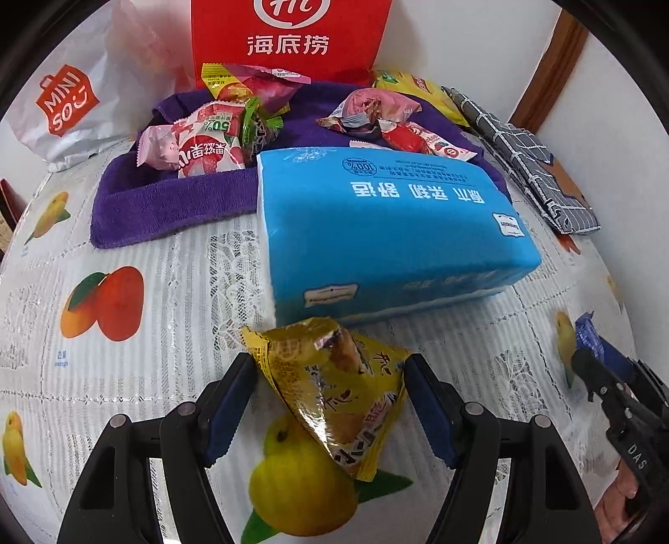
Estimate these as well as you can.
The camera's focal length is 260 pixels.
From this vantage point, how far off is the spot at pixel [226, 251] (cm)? 14.9 cm.
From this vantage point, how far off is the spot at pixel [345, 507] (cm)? 8.8 cm.
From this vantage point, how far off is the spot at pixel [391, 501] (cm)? 9.2 cm.
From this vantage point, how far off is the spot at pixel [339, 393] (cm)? 8.5 cm.
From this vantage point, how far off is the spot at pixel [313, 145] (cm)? 21.2 cm.
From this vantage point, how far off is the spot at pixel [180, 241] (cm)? 14.8 cm.
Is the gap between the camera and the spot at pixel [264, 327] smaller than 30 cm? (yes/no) Yes.
